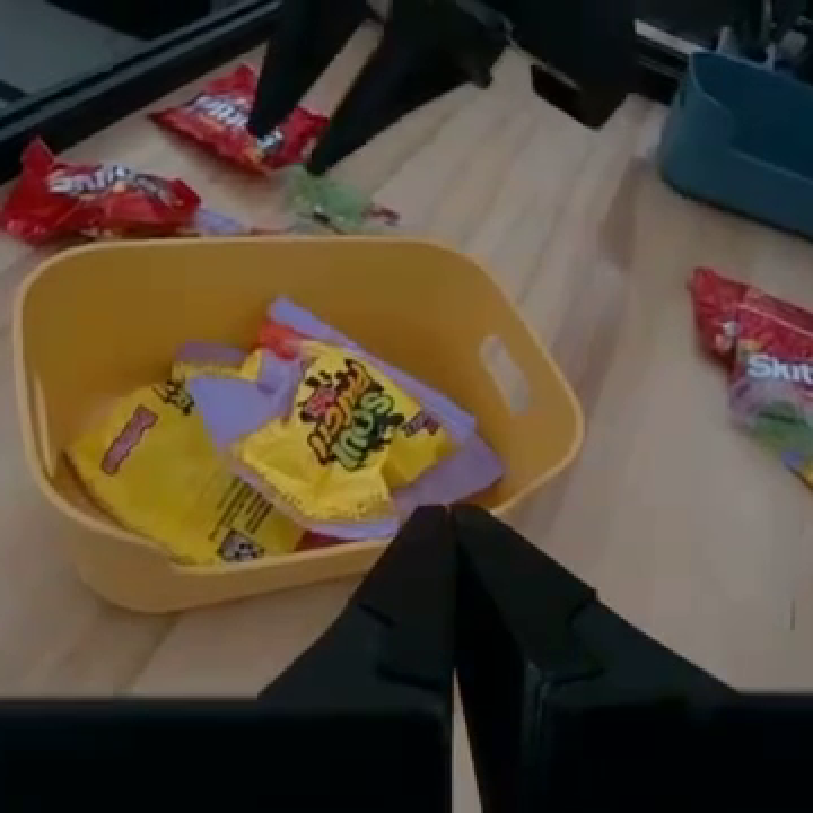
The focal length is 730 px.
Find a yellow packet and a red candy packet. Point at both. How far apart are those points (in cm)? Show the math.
Yellow packet: at (156, 477), depth ≈ 22.1 cm
Red candy packet: at (73, 199), depth ≈ 29.9 cm
Offset in the image plane ≈ 12.1 cm
Depth offset = 29.9 − 22.1 = 7.8 cm
Straight-line distance = √(offset in the image plane² + depth offset²) = √(12.1² + 7.8²) = 14.4 cm
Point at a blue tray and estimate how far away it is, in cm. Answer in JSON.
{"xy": [735, 154], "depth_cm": 44.3}
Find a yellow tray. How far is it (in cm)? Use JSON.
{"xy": [118, 301], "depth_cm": 22.5}
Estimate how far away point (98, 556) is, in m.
0.18
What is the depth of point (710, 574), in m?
0.27
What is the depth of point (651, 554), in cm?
26.7
